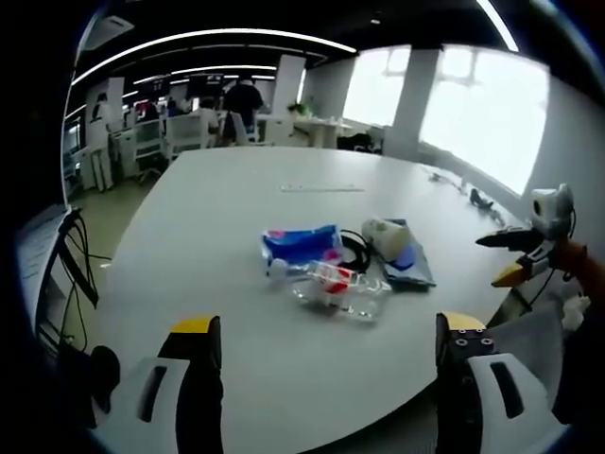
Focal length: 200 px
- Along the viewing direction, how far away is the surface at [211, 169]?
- It's roughly 63.8 centimeters from the lens.
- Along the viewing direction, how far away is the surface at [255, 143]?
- It's roughly 247.1 centimeters from the lens.
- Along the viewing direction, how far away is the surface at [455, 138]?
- It's roughly 201.9 centimeters from the lens.
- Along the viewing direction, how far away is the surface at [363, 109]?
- It's roughly 351.2 centimeters from the lens.
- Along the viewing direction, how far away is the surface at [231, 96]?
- It's roughly 191.3 centimeters from the lens.
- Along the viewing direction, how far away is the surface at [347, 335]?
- It's roughly 25.3 centimeters from the lens.
